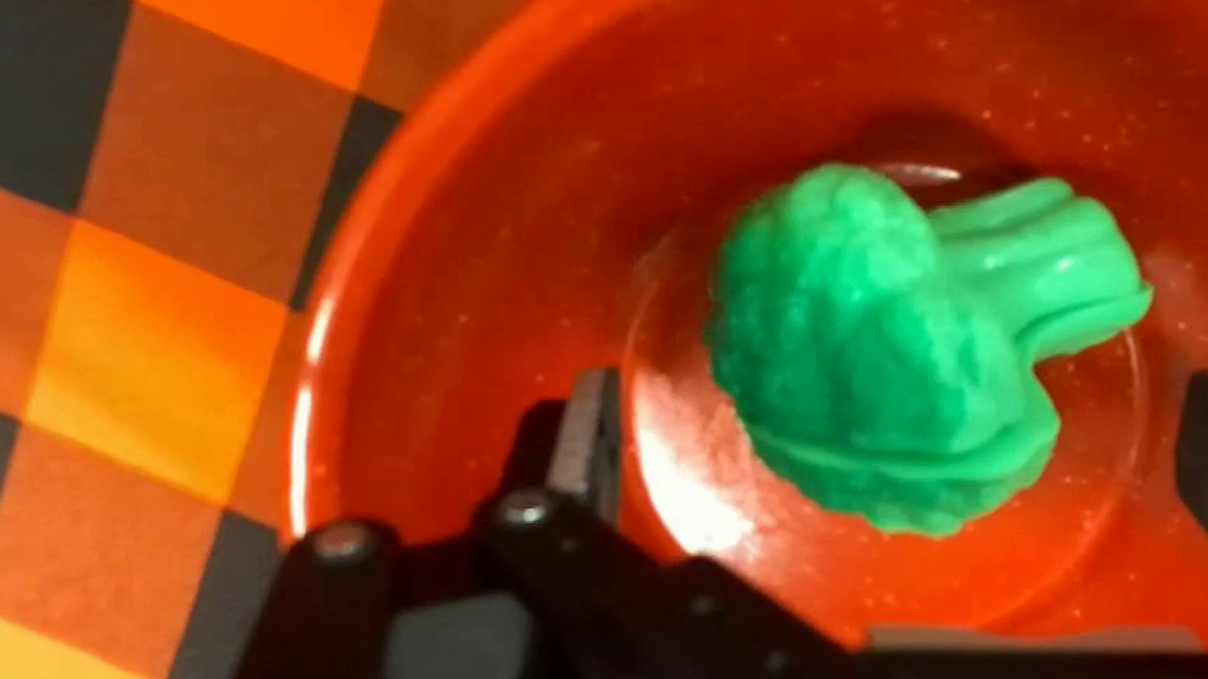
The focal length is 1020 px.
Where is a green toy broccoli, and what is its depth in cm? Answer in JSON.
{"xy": [897, 307], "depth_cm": 12.4}
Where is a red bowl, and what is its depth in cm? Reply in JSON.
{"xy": [971, 20], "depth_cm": 13.4}
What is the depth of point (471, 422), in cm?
15.4
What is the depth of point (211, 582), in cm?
19.6
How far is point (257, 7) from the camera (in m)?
0.173
